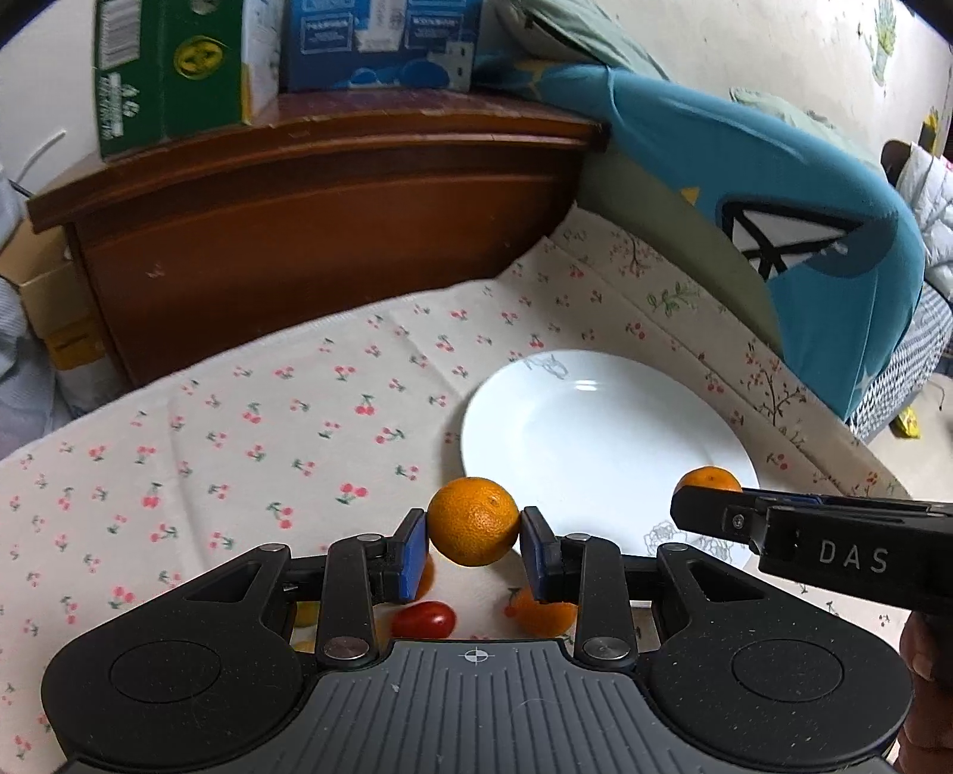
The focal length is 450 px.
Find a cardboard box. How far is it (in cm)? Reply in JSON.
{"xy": [342, 44], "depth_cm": 38.2}
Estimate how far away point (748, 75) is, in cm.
70.7
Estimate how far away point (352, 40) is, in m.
0.38
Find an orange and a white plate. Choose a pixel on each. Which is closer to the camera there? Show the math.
Orange: at (471, 517), depth ≈ 13.8 cm
White plate: at (590, 439), depth ≈ 28.9 cm
Depths: 13.8 < 28.9
Closer: orange
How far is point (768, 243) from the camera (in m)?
0.24
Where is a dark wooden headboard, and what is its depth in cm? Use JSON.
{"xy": [206, 243], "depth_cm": 27.9}
